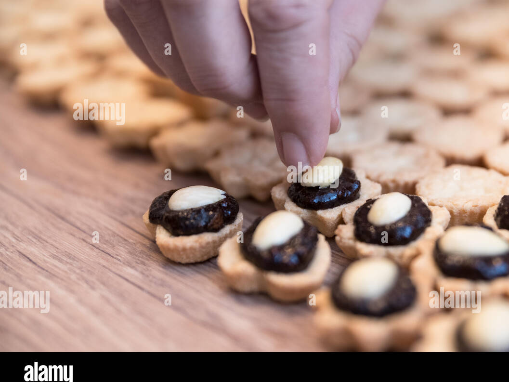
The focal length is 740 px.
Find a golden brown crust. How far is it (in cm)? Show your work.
Location: (273, 279)
Opposite edges: (219, 268), (325, 275)
Size in pixels = √((325 - 219)² + (275 - 268)²) = 106 px
Real size ≈ 3.0 cm
Distance from the camera = focal length × real size / size in pixels = 740 × 3.0 / 106 = 20.9 cm
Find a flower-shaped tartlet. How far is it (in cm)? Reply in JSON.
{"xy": [488, 331], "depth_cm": 17.2}
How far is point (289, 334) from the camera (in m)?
0.20
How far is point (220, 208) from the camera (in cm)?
22.6
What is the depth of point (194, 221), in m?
0.22
